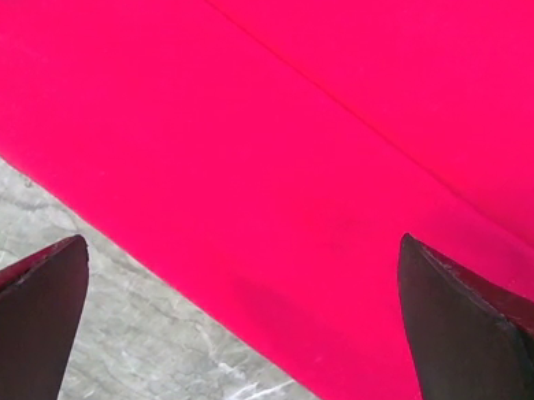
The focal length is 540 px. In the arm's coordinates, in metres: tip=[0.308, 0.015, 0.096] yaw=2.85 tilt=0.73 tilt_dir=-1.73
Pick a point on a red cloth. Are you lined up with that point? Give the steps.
Red cloth: at (262, 70)
Where the gripper would land, going straight down: (271, 198)
Error right in the image ~ -0.004 m
Error up in the image ~ 0.053 m
Image right, in the arm's axes = (cos(yaw), sin(yaw)) = (cos(2.85), sin(2.85)) = (-0.958, 0.287)
Image up, in the arm's axes = (-sin(yaw), cos(yaw)) = (-0.287, -0.958)
Move = error right * image right + error up * image up = -0.004 * (-0.958, 0.287) + 0.053 * (-0.287, -0.958) = (-0.011, -0.052) m
Target = tip + move = (0.308, 0.015) + (-0.011, -0.052) = (0.297, -0.037) m
Distance to move = sqrt((-0.011)**2 + (-0.052)**2) = 0.053 m
Lined up (within 0.02 m)? 0.053 >= 0.02, so no
